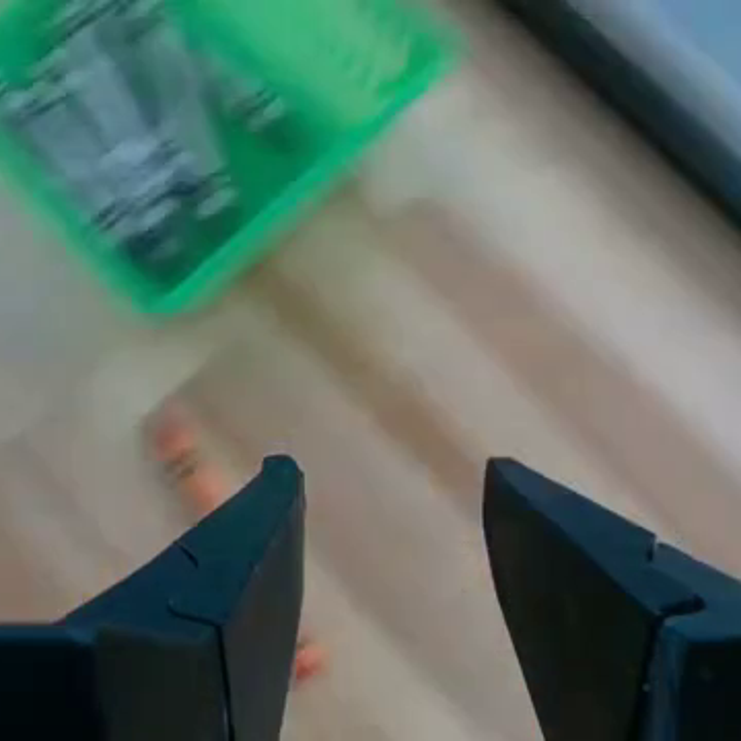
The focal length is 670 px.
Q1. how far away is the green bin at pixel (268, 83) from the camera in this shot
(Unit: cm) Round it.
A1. About 23 centimeters.

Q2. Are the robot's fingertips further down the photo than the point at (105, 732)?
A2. No.

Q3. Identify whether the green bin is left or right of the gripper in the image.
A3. Left.

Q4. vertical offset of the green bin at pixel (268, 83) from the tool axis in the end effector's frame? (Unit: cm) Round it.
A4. Up 7 centimeters.

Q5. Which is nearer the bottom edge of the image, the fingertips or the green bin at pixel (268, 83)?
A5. The fingertips.

